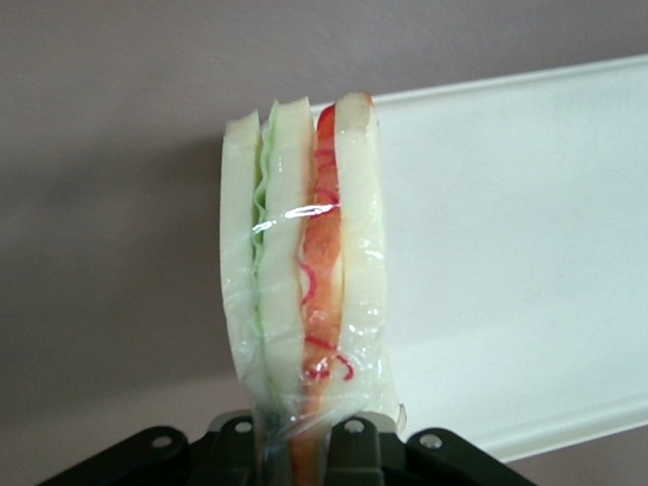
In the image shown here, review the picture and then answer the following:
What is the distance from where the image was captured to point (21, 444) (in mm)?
286

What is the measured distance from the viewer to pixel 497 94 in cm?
25.7

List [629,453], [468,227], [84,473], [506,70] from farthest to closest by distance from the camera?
1. [629,453]
2. [468,227]
3. [506,70]
4. [84,473]

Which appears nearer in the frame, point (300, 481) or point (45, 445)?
point (300, 481)

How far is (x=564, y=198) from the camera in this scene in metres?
0.282

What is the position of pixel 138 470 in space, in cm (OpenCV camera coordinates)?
(-4.0, 5.0, 10.2)

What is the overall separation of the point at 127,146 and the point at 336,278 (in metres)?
0.171

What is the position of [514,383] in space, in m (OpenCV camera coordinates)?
(0.137, 0.101, 0.319)

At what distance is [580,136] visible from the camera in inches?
10.65

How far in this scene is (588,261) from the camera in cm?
29.8

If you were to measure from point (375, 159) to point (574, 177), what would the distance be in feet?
0.672

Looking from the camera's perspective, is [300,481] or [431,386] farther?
[431,386]

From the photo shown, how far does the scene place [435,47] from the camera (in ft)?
0.805

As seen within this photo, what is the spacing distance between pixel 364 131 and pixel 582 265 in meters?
0.236

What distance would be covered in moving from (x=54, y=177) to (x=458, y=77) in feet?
0.727

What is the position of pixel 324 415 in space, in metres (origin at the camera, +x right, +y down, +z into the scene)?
(0.000, 0.045, 0.118)

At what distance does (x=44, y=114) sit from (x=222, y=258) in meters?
0.167

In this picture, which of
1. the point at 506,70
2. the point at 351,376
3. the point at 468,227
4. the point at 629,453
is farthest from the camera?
the point at 629,453

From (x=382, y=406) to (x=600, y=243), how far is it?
24.1cm

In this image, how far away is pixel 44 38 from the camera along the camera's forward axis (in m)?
0.223

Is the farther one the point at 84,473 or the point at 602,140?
the point at 602,140

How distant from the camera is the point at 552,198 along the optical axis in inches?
11.04

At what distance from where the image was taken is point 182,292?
0.886ft
